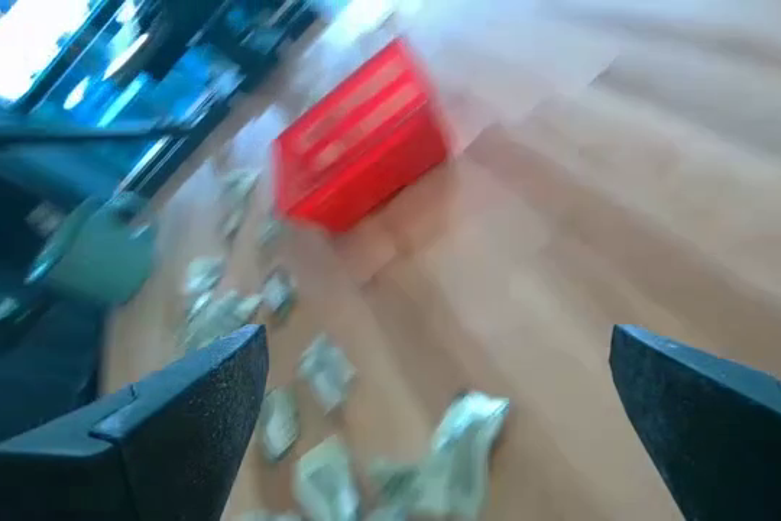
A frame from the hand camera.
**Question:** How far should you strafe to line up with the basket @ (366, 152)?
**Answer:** Left 3.6 centimeters

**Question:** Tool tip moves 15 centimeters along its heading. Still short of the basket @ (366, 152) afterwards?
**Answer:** Yes

